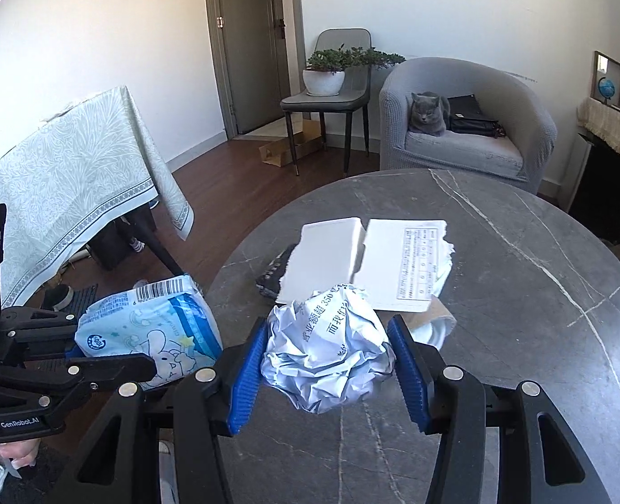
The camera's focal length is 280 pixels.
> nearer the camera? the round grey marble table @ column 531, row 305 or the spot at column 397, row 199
round grey marble table @ column 531, row 305
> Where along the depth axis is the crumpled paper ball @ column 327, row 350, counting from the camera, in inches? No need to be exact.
4
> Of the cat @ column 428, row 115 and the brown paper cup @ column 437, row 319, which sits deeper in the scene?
cat
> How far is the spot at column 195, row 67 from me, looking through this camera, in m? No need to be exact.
1.68
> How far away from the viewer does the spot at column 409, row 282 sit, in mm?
151
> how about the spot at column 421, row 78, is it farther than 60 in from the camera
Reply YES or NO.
NO.
